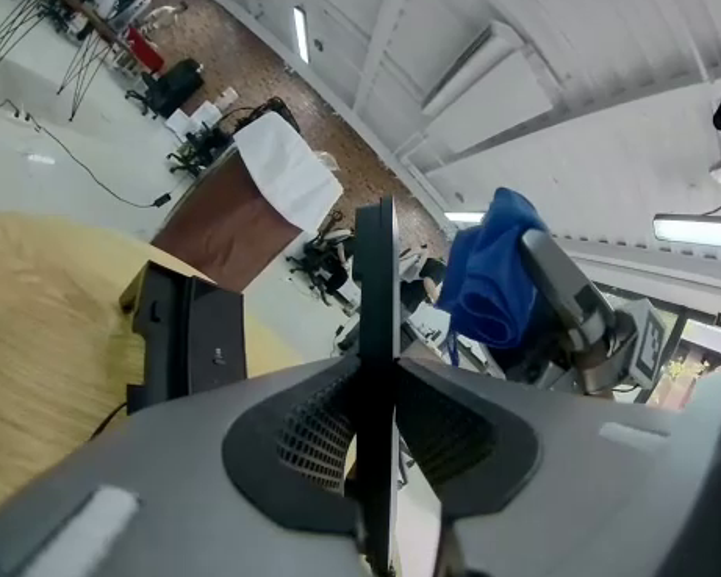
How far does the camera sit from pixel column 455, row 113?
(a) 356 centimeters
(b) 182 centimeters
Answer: (b)
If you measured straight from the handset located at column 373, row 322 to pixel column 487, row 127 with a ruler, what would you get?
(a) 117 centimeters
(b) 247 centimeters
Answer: (b)
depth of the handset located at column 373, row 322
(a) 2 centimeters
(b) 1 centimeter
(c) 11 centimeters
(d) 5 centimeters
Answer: (c)
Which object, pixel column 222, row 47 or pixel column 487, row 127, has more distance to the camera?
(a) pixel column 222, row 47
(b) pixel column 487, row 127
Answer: (a)
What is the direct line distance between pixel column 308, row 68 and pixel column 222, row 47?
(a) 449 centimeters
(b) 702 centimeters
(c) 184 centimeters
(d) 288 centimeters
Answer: (c)
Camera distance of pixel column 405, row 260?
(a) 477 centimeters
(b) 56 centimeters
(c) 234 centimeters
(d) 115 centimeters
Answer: (c)
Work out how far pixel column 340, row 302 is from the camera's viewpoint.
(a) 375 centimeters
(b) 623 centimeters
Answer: (a)
